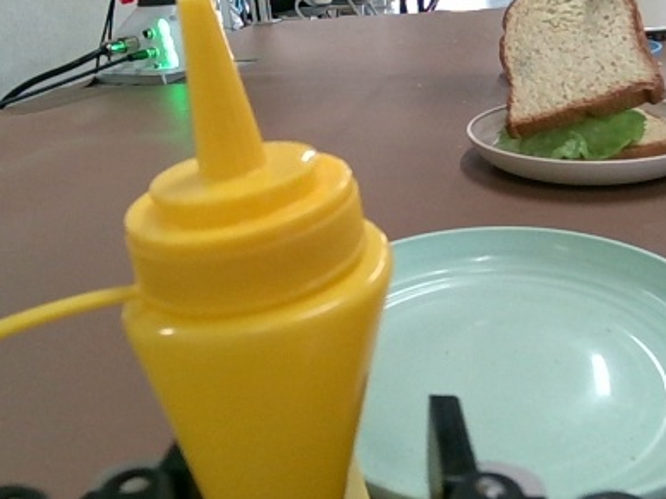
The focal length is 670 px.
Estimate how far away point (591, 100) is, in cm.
48.1
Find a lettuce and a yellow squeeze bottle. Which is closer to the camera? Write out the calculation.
Lettuce: pixel (598, 138), depth: about 49.1 cm
Yellow squeeze bottle: pixel (261, 266), depth: about 8.9 cm
Comparison: 8.9 < 49.1
Closer: yellow squeeze bottle
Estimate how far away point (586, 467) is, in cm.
22.4
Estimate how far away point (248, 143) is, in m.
0.095
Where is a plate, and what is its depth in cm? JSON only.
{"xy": [605, 372], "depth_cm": 27.3}
